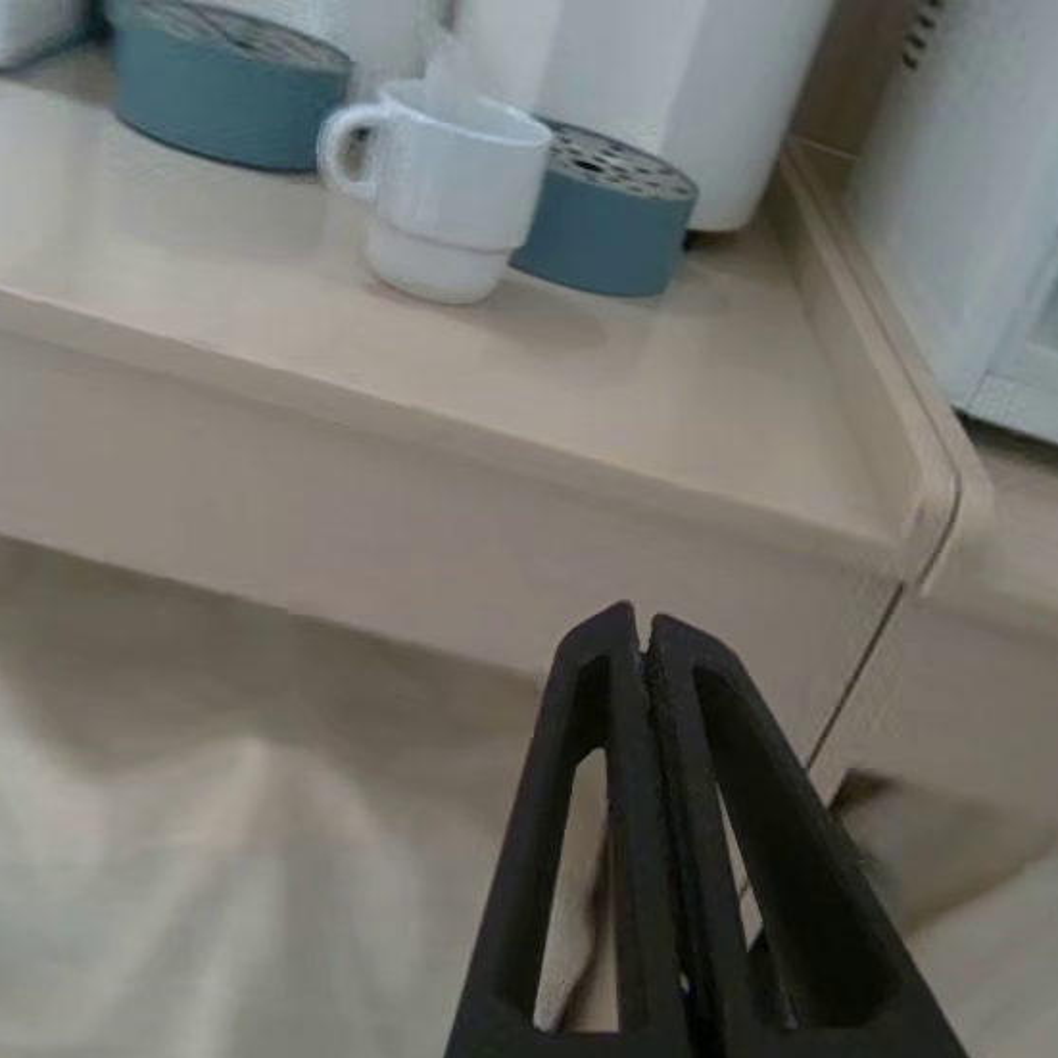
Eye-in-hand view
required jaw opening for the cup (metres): 0.08
